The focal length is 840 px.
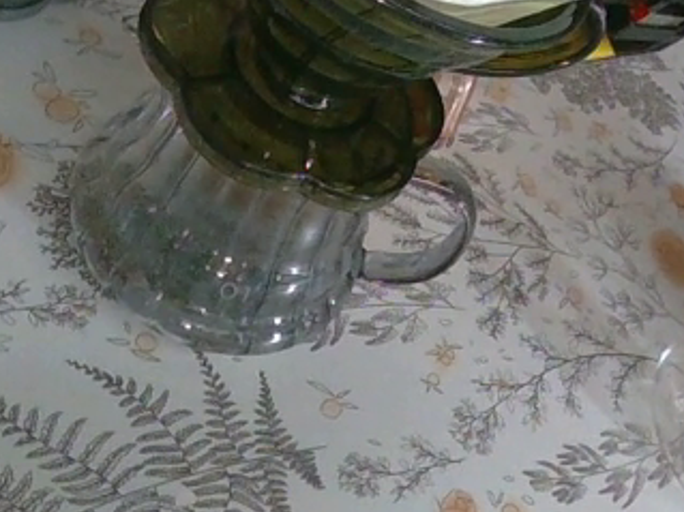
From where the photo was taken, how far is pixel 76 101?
346mm

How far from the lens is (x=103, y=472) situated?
0.274 meters

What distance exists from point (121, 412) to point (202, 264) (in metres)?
0.060

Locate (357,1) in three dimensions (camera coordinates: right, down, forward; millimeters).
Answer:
(4, -55, 186)

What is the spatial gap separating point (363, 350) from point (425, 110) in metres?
0.110

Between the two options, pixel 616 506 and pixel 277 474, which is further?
pixel 616 506

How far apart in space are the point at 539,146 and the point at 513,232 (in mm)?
73

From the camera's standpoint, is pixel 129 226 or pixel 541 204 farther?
pixel 541 204

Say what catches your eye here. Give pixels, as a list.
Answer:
- ribbed glass server [230, 232]
- dark glass dripper [350, 16]

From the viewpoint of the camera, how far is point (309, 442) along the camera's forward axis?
31.1 cm

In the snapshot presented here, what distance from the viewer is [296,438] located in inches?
12.20

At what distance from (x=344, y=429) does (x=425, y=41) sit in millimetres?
174

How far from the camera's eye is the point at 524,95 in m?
0.489

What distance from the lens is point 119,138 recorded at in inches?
11.37

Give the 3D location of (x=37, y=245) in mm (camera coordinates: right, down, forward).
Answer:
(-107, -3, 306)

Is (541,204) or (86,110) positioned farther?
(541,204)

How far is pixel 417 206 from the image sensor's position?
402 mm

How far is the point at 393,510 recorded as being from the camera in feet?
1.019
